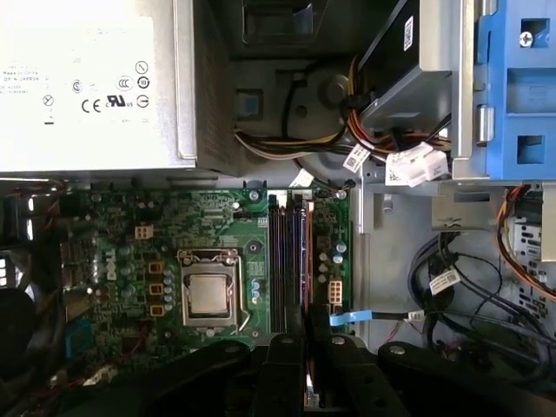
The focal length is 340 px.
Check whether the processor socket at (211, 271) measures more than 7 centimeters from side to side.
No.
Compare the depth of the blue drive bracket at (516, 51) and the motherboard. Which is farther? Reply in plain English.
Between the motherboard and the blue drive bracket at (516, 51), the one that lies farther from the camera is the motherboard.
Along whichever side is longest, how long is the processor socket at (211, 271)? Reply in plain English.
The estimated length of the processor socket at (211, 271) is 6.6 centimeters.
